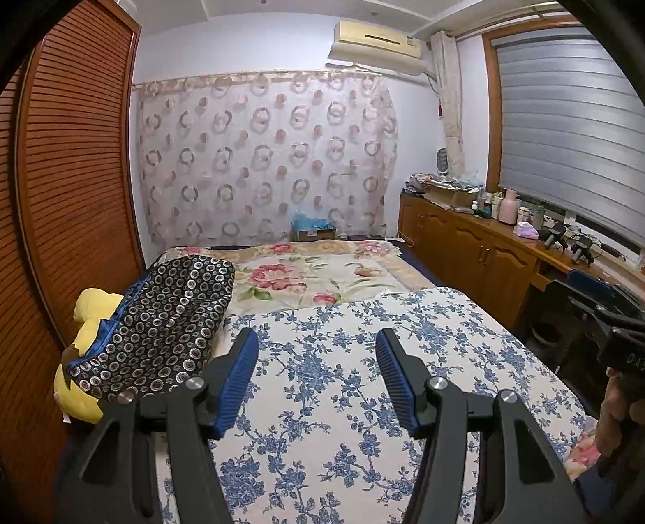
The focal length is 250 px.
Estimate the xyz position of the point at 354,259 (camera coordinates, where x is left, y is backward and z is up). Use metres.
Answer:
(-0.176, -1.400, 0.014)

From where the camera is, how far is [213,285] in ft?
1.31

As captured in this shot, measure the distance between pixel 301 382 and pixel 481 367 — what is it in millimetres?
287

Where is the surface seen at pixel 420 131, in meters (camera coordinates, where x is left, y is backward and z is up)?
(-0.954, -2.085, 1.271)

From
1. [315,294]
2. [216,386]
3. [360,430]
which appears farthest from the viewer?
[315,294]

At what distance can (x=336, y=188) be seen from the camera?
2133 mm

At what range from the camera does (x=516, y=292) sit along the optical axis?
1106mm

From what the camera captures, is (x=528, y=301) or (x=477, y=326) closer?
(x=477, y=326)

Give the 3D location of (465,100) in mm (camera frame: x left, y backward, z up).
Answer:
(-1270, -1636, 1448)

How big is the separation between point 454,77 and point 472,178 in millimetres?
958

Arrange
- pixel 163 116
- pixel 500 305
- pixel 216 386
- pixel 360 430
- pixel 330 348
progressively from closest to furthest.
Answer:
pixel 216 386
pixel 360 430
pixel 330 348
pixel 500 305
pixel 163 116

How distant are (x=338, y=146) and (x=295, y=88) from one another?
63.0cm

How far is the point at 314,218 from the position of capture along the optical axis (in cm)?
218.9

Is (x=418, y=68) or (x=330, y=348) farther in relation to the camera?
(x=418, y=68)

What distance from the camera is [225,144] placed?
1.78 m

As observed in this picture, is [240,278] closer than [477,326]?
No

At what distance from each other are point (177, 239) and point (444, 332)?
218.9 centimetres

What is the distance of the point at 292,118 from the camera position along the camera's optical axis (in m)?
1.83

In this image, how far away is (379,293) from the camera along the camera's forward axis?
1.05 metres

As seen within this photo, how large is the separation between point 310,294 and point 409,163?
181.3 centimetres

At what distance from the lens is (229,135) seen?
5.770 feet

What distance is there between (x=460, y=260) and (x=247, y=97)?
2049mm

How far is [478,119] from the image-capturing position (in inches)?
61.88
